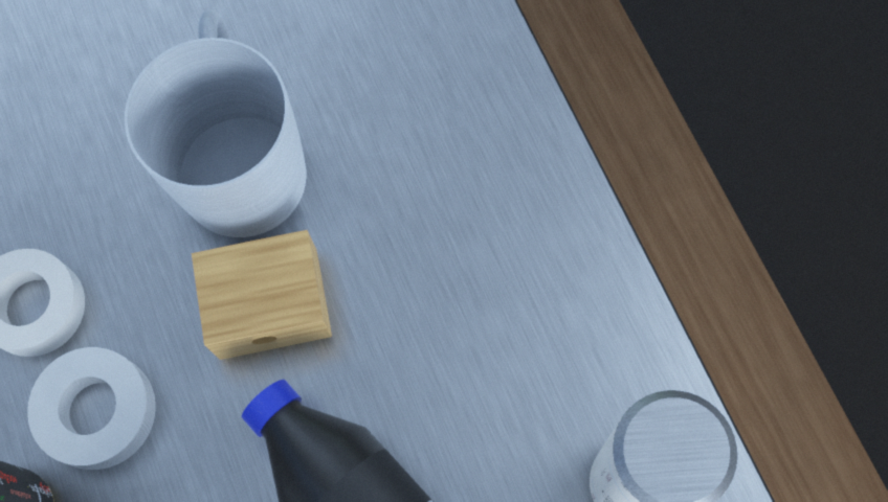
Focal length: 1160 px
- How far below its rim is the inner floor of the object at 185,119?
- 8.9 cm
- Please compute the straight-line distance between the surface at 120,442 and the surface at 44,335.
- 7.6 cm
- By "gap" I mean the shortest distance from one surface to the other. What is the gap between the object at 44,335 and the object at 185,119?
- 7.2 cm
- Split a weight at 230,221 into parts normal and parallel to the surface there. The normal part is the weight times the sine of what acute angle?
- 4 deg
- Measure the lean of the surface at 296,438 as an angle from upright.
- 62 deg
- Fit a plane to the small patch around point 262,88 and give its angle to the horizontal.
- 87 deg
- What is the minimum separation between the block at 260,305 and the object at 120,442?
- 4.0 cm
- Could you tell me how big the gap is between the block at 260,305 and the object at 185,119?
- 1.3 cm
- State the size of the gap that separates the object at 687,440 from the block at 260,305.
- 16.0 cm
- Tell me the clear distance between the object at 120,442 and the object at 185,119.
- 8.6 cm
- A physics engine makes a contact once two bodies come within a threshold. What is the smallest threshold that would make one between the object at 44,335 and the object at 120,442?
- 1.3 cm
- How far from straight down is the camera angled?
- 18 deg
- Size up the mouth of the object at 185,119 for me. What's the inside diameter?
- 8.1 cm
